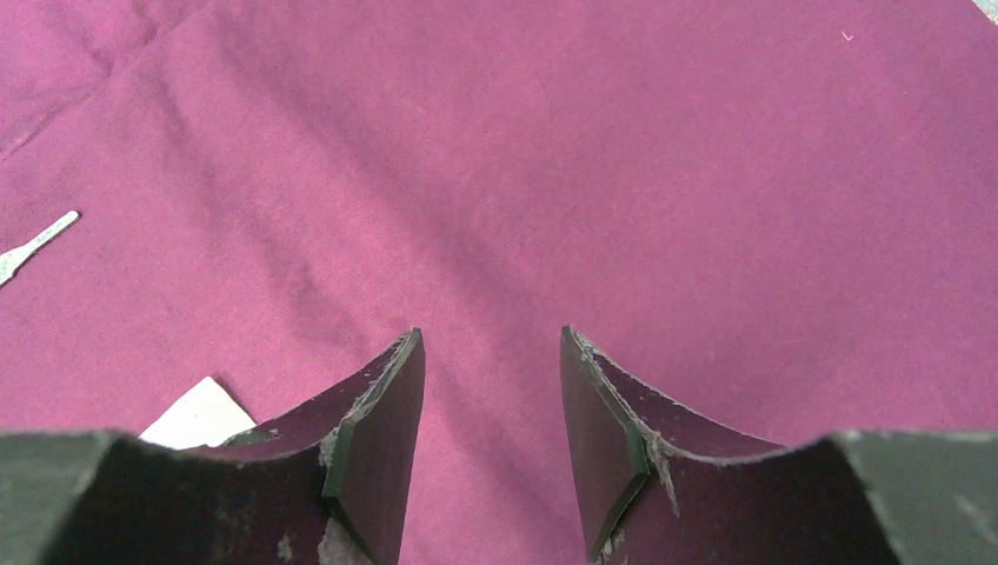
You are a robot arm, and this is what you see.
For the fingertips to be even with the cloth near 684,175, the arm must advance 9.8 cm.
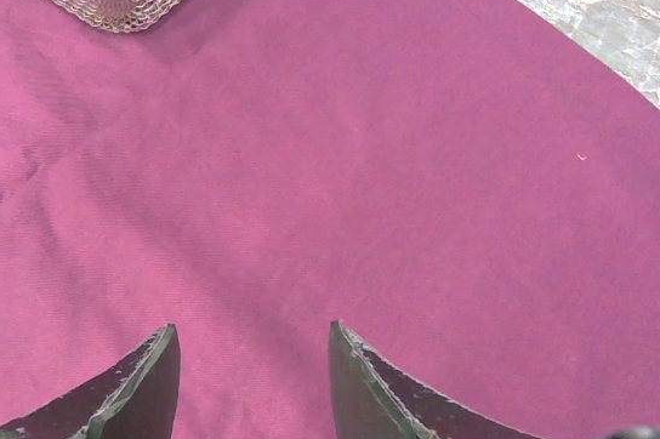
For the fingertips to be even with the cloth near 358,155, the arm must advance 16.2 cm.
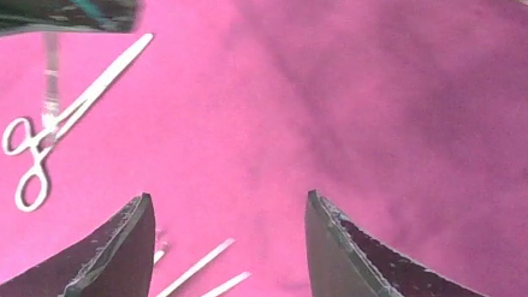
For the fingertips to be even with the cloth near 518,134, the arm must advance 3.9 cm.
